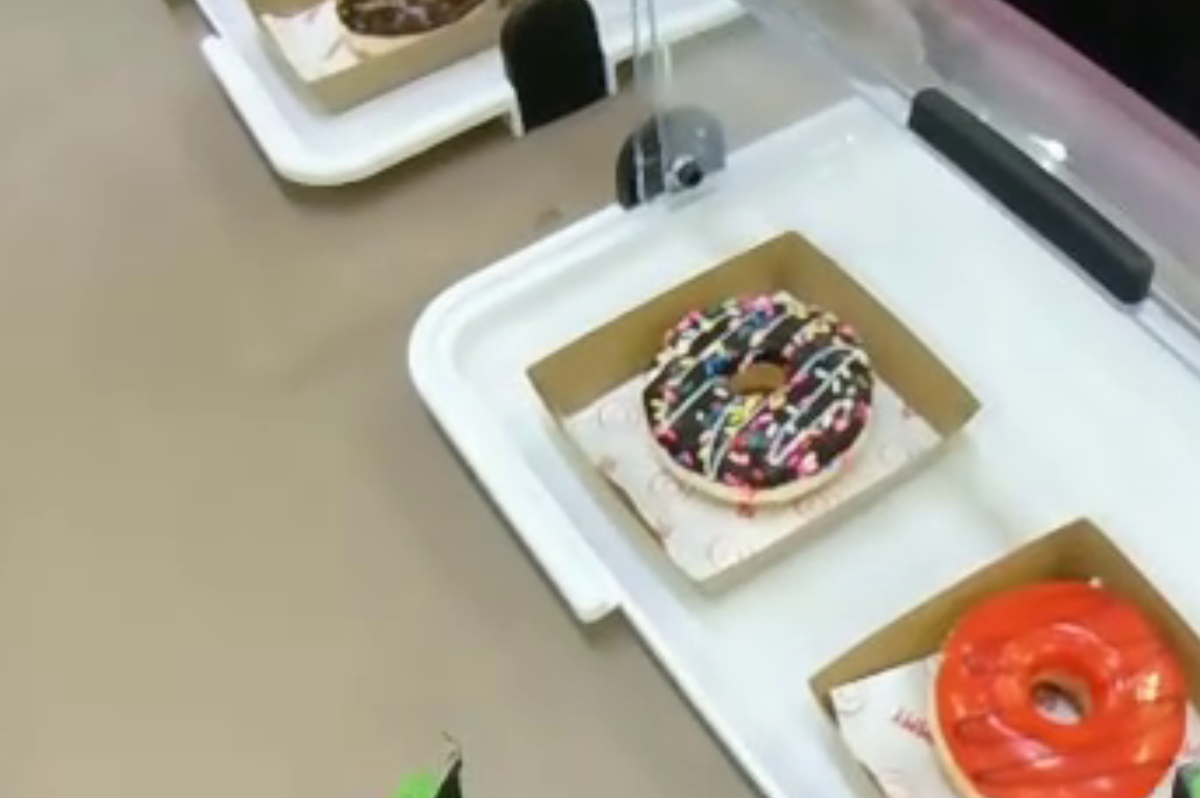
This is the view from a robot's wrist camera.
To swap the red-glazed donut seen at 1058,701 and the sprinkled donut seen at 764,379, which way should someone at the camera slide the sprinkled donut seen at 764,379, right or left? -> right
Zoomed in at the top of this image and scrolling down, which of the red-glazed donut seen at 1058,701 or the sprinkled donut seen at 764,379 comes into view first? -> the sprinkled donut
If you scatter-plot the objects' pixel coordinates on matplotlib's default y-up axes without inverting them, which of the sprinkled donut seen at 764,379 or the red-glazed donut seen at 1058,701 is plotted higher? -> the red-glazed donut
In a horizontally flipped print of this photo, which half, left or right, should you tell a friend to check for the red-glazed donut seen at 1058,701? -> left
